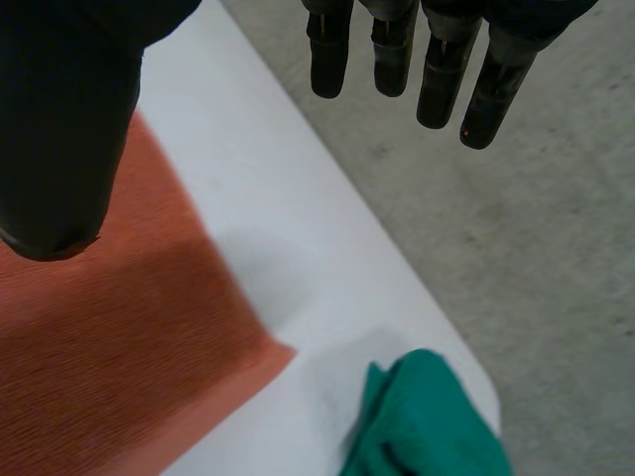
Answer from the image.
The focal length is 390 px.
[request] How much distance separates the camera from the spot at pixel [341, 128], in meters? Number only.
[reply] 0.673
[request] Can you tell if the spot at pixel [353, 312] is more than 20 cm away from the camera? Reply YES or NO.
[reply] YES
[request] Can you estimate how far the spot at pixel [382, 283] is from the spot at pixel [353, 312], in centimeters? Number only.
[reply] 12.1
